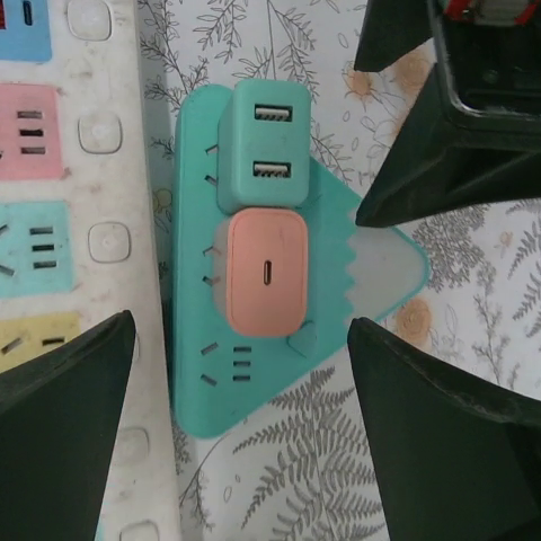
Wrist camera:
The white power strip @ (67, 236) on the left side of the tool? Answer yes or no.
yes

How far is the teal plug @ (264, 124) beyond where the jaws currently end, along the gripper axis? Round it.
4 cm

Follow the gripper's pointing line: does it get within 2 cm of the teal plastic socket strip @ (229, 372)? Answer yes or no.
no

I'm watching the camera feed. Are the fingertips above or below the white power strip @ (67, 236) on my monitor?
below

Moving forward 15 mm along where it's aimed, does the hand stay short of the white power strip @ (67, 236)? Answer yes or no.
yes

